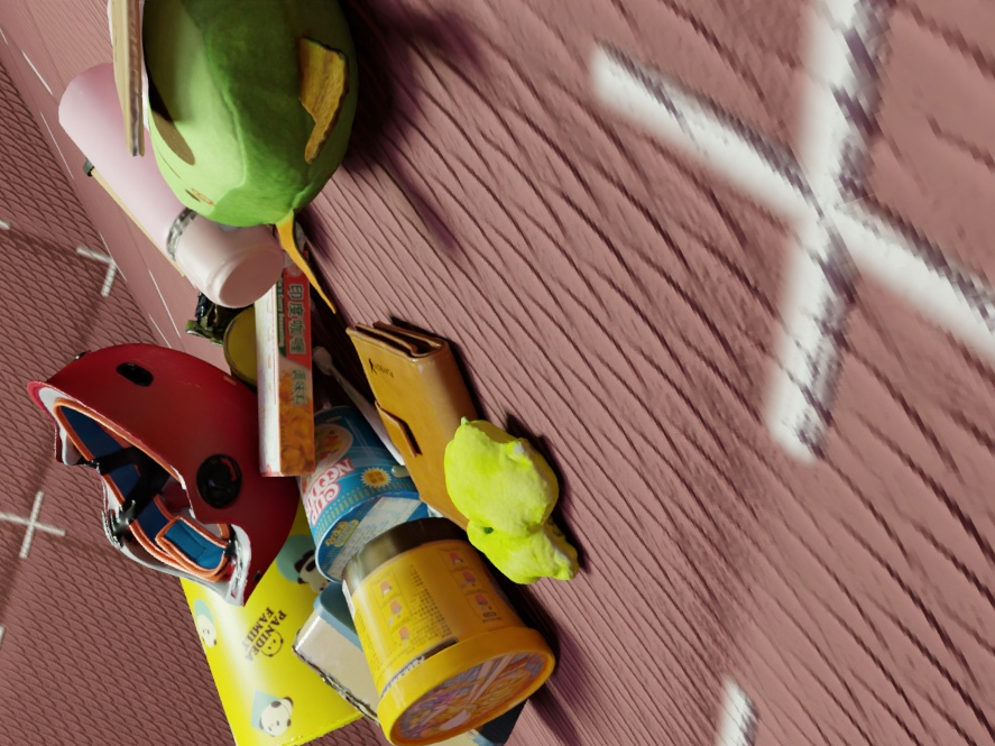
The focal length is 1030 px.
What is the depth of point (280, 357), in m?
0.72
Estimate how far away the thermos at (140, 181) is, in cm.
70.3
